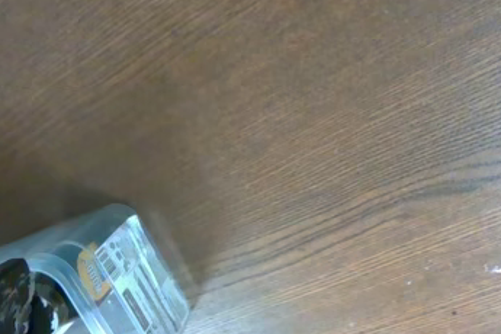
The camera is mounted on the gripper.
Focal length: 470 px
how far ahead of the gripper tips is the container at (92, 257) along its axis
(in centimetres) Roughly 16.0 cm
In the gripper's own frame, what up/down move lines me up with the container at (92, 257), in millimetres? Down: 135 mm
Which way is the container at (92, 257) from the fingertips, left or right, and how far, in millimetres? Left: 107 mm
